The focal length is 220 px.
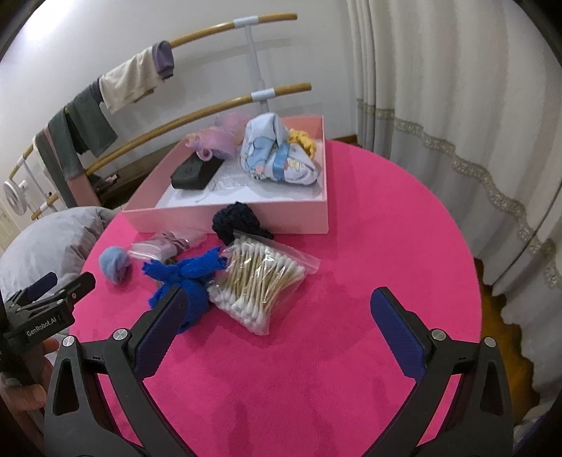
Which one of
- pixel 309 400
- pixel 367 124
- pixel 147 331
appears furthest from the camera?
pixel 367 124

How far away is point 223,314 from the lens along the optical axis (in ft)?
0.610

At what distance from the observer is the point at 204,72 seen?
3.512ft

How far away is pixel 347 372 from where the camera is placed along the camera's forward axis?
0.134 m

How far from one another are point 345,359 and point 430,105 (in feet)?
3.753

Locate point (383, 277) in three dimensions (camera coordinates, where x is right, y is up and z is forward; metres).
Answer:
(0.099, -0.047, 0.184)

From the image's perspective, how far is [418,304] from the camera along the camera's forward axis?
15.7cm

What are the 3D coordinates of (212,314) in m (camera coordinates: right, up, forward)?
(-0.062, -0.082, 0.187)

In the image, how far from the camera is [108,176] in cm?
123.7

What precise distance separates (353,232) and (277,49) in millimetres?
1443

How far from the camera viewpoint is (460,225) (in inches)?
33.07

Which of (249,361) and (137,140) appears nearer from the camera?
(249,361)

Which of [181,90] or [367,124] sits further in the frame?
[367,124]

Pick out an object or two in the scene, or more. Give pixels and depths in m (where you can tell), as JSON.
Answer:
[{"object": "yellow crochet toy", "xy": [303, 140], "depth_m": 0.291}, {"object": "black pouch", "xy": [197, 172], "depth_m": 0.315}, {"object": "clear pink packet", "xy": [162, 246]}, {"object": "round pink table", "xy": [369, 264], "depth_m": 0.196}, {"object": "pink box", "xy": [293, 217], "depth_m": 0.218}, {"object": "light blue ball", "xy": [114, 262], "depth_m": 0.211}]

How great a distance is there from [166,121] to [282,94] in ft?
2.680

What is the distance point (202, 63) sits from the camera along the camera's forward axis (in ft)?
3.337

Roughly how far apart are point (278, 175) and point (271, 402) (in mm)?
249

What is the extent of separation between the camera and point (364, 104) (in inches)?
49.10
